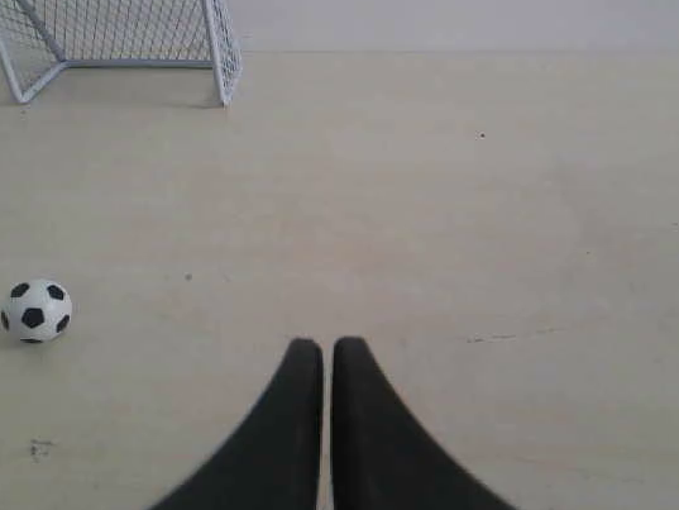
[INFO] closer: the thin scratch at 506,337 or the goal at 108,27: thin scratch
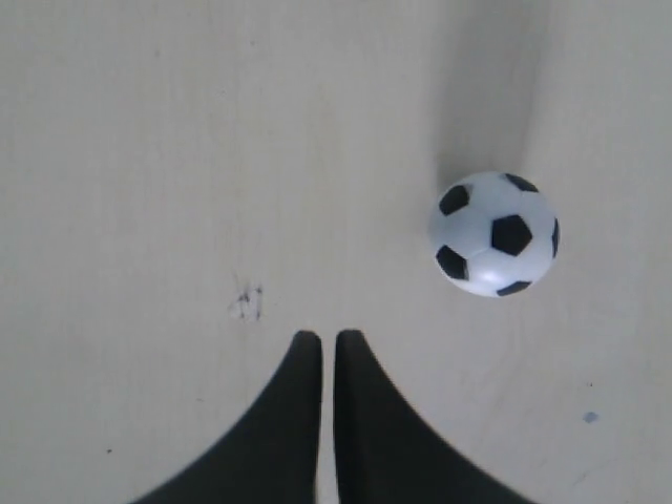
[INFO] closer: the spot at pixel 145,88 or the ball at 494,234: ball at 494,234
